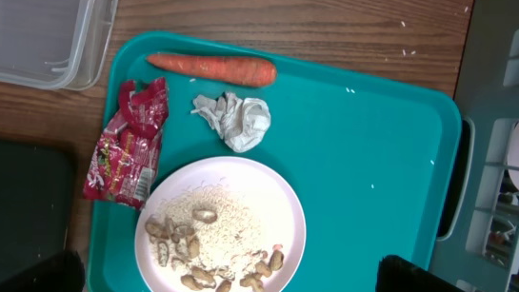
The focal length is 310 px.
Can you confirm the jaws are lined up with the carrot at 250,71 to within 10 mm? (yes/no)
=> no
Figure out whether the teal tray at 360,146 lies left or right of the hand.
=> right
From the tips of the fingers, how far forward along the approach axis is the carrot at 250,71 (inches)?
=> around 9.5 in
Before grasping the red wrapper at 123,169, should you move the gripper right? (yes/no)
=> no
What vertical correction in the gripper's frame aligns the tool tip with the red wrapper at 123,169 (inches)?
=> 2.8 in down
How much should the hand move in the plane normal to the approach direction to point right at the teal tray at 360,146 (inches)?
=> 6.1 in right, 3.1 in down
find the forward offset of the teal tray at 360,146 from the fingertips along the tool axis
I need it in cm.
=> around 26.8 cm
